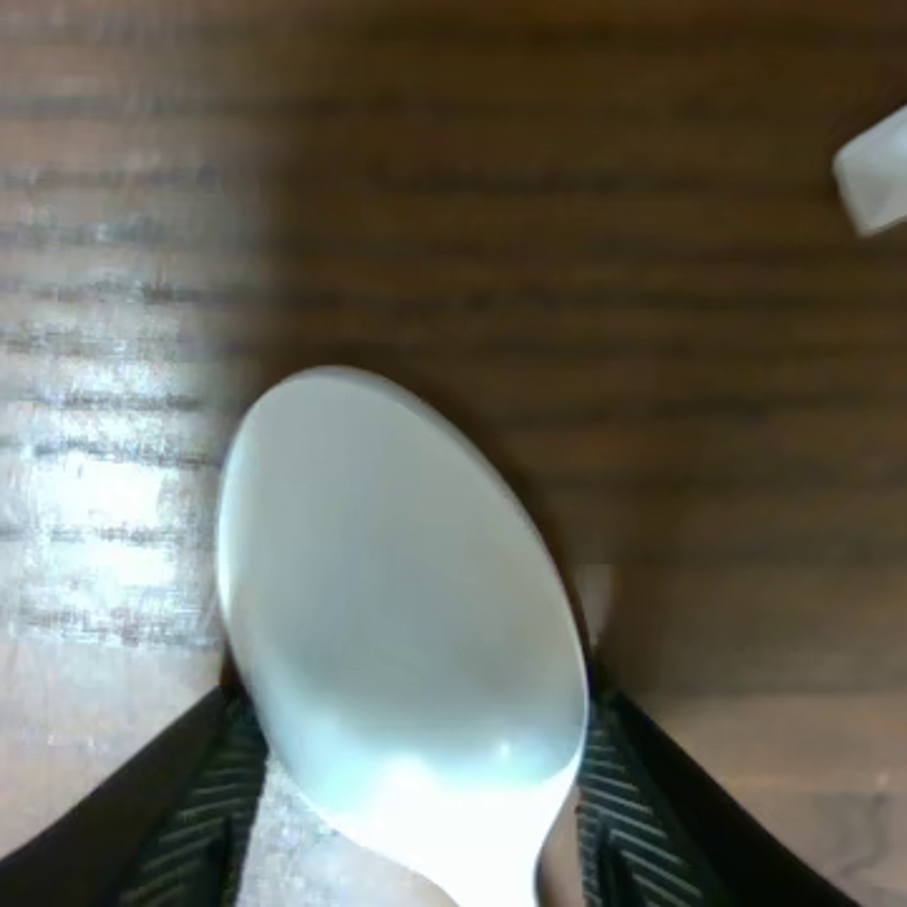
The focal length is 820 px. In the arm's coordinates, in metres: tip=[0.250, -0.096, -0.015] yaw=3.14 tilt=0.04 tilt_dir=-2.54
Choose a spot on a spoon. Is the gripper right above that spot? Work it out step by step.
Spoon: at (396, 613)
Spot straight below the gripper: (411, 749)
Gap right in the image ≈ -0.002 m
Gap up in the image ≈ 0.022 m
Image right, in the arm's axes = (cos(yaw), sin(yaw)) = (cos(3.14), sin(3.14)) = (-1.000, 0.002)
Image up, in the arm's axes = (-sin(yaw), cos(yaw)) = (-0.002, -1.000)
Move = gap right * image right + gap up * image up = -0.002 * (-1.000, 0.002) + 0.022 * (-0.002, -1.000) = (0.002, -0.022) m
New position = tip + move = (0.250, -0.096) + (0.002, -0.022) = (0.252, -0.118) m
Distance to move = sqrt(0.002^2 + (-0.022)^2) = 0.022 m
Lined up (within 0.02 m)? 0.022 >= 0.02, so no
